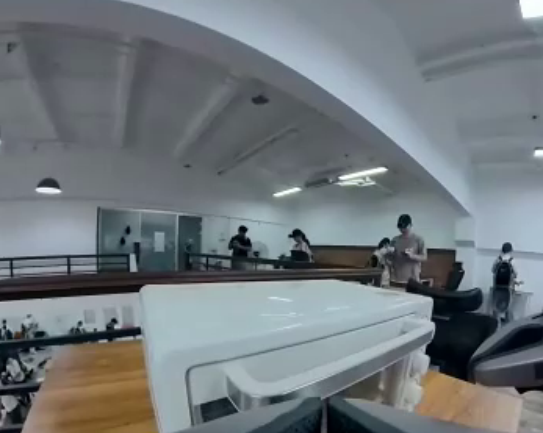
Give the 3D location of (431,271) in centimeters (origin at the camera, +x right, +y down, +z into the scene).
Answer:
(333.8, 101.4, 417.3)

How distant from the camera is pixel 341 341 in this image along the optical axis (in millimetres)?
209

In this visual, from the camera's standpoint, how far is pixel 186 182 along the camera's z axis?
594.3cm

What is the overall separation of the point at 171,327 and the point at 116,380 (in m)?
0.542

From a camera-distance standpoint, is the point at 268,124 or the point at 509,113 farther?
the point at 268,124

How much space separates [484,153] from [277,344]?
552.0 cm

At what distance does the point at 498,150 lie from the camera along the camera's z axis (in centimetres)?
337.6

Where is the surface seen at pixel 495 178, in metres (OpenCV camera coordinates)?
(4.276, -1.049, 3.545)

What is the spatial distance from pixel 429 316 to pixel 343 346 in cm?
23.8

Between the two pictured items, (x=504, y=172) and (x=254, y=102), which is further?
(x=504, y=172)

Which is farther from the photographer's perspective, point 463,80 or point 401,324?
point 463,80

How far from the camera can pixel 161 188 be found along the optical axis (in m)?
5.605

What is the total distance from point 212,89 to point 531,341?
13.977 ft

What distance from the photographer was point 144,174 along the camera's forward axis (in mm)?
5420

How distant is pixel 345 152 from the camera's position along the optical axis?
4.965 meters

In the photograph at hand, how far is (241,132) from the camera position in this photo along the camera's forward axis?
479.9cm

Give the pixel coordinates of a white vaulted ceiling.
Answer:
(288, 19)

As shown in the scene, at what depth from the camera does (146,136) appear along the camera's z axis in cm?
500.5
